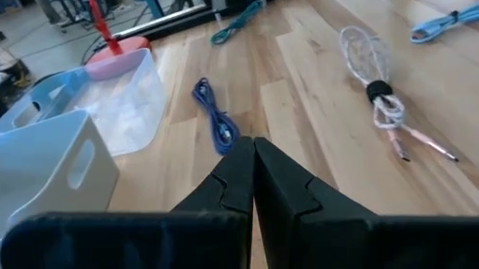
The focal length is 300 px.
Along its own axes, the gripper should go toward the white bin at pixel (37, 170) by 24.6 cm left and 14.8 cm down.
In the gripper's forward direction, the gap from the tips to the white bin at pixel (37, 170) measures 22.3 cm.
